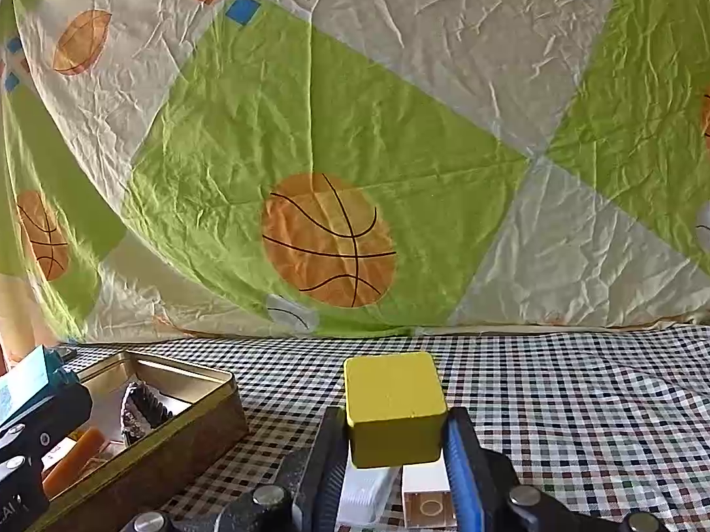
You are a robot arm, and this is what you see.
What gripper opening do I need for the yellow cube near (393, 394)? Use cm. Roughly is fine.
3

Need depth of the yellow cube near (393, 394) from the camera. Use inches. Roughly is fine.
5

